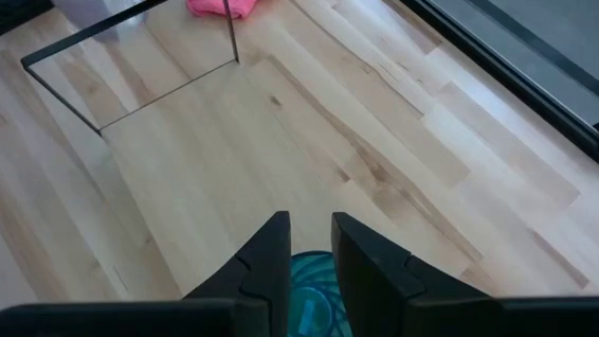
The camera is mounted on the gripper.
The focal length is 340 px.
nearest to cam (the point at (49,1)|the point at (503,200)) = The point at (503,200).
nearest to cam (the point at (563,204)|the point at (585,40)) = The point at (563,204).
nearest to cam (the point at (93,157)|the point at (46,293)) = The point at (46,293).
